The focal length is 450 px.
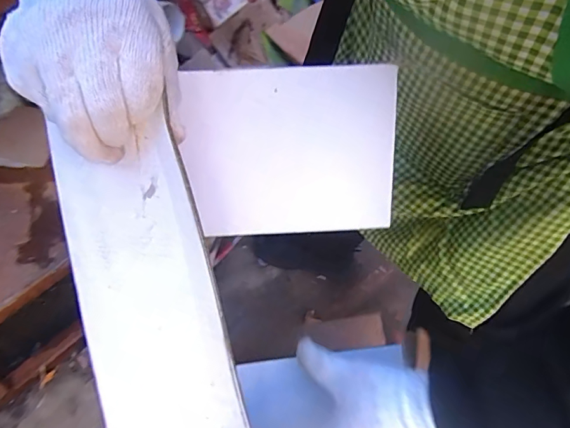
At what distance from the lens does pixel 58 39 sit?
23.1 centimetres

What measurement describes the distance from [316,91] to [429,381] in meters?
0.232

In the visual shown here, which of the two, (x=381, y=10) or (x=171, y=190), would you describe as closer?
(x=171, y=190)

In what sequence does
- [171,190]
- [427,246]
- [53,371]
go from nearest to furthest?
[171,190] < [427,246] < [53,371]

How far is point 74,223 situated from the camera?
0.346 meters

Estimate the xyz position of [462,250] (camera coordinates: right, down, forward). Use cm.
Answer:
(22.0, 4.5, 56.0)

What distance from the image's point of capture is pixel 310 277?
3.801 feet

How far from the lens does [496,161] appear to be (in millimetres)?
454

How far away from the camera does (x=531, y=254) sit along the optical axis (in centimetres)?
50.1

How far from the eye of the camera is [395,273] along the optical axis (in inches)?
46.72

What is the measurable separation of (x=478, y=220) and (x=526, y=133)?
0.150 meters

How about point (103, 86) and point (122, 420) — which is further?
point (122, 420)

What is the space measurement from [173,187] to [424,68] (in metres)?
0.272

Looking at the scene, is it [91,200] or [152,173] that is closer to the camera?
[152,173]

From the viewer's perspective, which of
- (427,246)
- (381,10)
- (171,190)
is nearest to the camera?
(171,190)

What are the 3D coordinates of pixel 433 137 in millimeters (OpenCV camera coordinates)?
(160, -83, 488)

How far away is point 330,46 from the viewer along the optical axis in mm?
482

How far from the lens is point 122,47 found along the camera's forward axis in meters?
0.236

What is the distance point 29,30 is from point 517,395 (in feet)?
1.149

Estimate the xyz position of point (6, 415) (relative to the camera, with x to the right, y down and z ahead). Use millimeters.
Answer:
(-590, 426, 955)

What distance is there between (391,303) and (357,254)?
0.494ft

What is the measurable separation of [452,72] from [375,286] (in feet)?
2.732

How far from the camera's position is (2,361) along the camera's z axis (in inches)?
37.82
